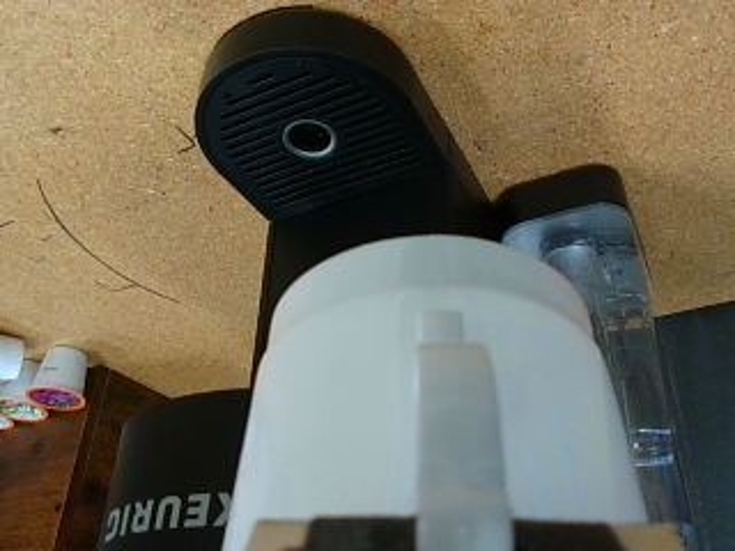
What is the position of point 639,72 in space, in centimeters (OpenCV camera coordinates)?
(13.5, -10.5, 36.7)

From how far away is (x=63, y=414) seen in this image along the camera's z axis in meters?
0.664

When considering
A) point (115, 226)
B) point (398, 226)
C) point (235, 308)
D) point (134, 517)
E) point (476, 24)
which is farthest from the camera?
point (235, 308)

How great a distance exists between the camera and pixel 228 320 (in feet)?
1.956

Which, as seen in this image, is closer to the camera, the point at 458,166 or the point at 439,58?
the point at 439,58

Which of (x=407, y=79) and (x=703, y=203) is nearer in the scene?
(x=407, y=79)

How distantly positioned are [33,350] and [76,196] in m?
0.256

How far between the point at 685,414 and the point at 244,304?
13.94 inches

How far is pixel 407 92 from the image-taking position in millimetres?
344

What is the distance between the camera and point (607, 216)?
16.21 inches

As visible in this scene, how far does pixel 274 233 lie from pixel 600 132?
0.653 ft

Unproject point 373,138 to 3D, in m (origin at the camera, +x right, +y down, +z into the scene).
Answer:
(-0.003, -0.071, 0.368)

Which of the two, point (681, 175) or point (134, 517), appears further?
point (681, 175)

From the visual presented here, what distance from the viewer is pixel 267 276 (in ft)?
1.333

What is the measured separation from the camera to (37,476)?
64.3 centimetres

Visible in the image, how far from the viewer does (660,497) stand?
1.079ft

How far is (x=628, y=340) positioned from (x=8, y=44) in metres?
0.358

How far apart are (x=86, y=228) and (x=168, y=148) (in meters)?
0.113

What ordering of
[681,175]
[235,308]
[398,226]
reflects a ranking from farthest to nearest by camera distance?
[235,308], [681,175], [398,226]

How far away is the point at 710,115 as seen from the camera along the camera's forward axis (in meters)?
0.392

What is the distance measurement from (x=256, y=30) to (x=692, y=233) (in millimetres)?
322

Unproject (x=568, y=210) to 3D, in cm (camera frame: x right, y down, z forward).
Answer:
(11.2, -3.8, 41.8)

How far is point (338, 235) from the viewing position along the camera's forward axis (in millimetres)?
396
